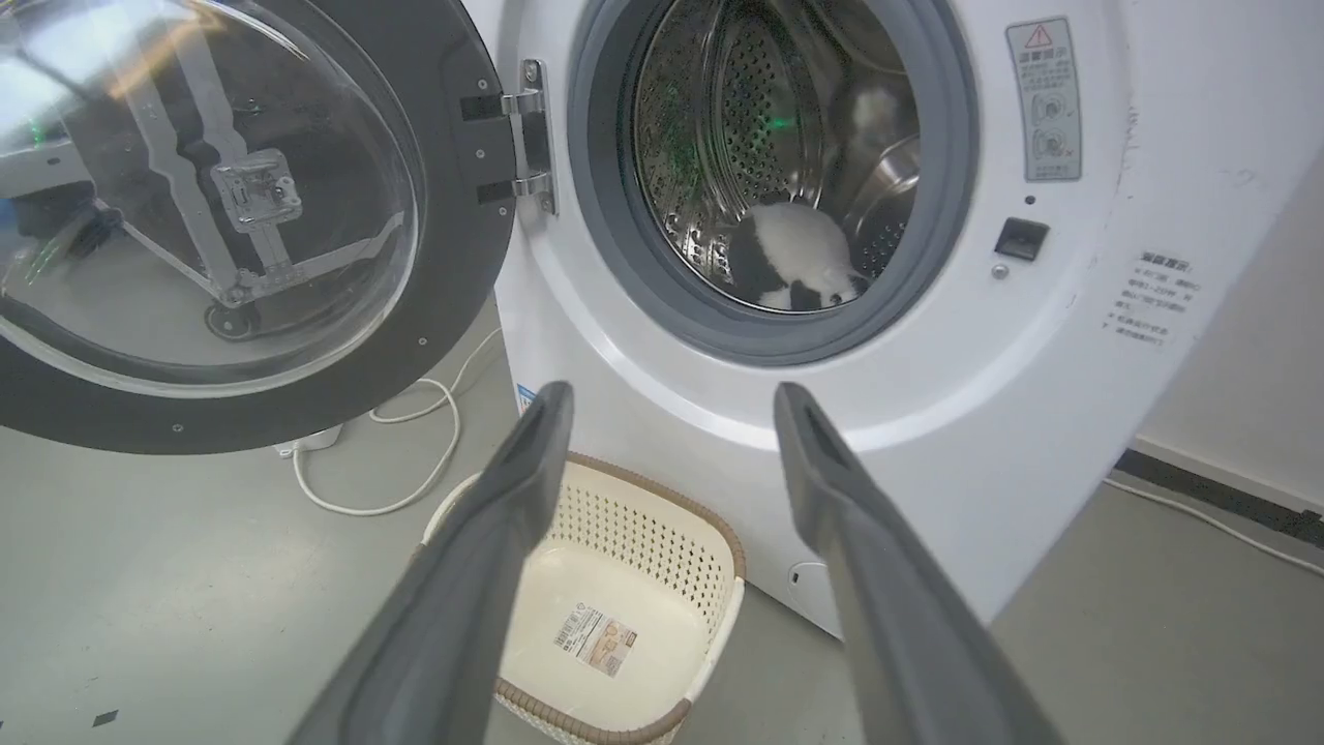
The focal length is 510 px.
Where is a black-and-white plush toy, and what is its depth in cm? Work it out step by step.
Position in the image: (788, 251)
Edge pixels: (727, 256), (848, 256)
Span in the image = 848 - 727 = 121 px
True span ~ 14.8 cm
Distance from the camera = focal length * true span / span in the image = 510 * 14.8 / 121 = 62.4 cm
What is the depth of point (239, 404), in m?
0.429
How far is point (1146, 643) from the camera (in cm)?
56.3
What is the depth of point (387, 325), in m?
0.469
